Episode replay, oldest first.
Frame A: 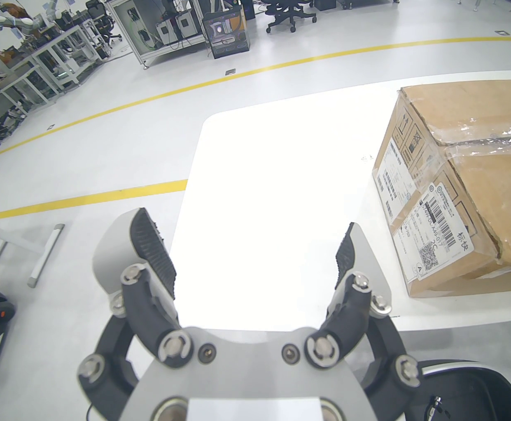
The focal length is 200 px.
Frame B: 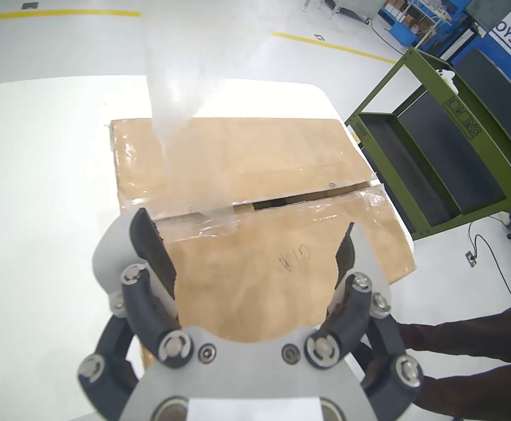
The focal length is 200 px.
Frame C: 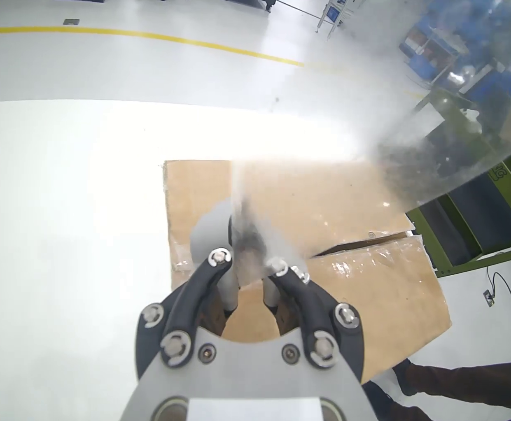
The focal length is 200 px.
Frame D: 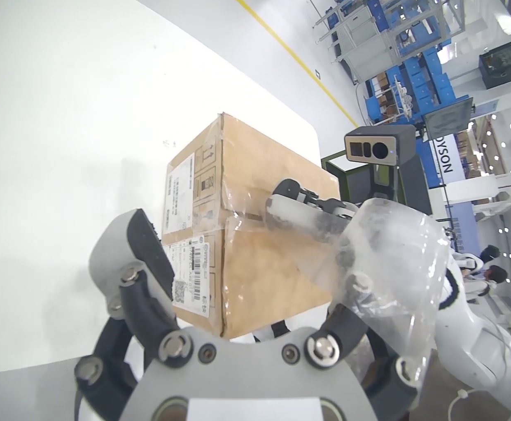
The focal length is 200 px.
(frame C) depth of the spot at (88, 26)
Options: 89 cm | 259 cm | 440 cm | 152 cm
152 cm
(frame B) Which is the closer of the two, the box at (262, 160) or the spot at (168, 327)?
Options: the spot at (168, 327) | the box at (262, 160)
the spot at (168, 327)
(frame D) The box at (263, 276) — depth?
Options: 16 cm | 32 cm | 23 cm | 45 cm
23 cm
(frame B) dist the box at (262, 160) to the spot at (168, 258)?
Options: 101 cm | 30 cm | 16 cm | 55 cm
16 cm
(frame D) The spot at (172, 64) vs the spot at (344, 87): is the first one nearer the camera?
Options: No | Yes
Yes
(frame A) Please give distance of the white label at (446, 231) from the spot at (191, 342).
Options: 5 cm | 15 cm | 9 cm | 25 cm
25 cm
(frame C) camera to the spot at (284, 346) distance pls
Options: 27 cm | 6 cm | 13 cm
6 cm
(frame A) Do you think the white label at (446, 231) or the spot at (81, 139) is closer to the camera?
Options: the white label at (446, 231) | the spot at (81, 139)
the white label at (446, 231)
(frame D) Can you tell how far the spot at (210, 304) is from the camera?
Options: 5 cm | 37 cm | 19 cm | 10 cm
19 cm
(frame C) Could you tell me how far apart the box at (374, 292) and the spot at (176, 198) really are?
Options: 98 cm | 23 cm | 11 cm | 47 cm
23 cm
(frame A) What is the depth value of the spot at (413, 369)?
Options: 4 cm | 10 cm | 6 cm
6 cm
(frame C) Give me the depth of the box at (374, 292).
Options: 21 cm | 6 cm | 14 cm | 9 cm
21 cm
